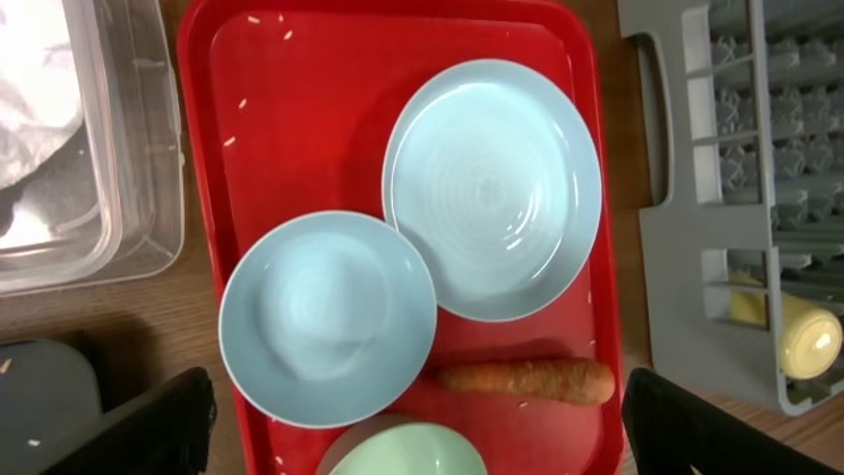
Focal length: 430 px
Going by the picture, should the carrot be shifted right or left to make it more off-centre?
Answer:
right
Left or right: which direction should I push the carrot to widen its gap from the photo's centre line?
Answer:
right
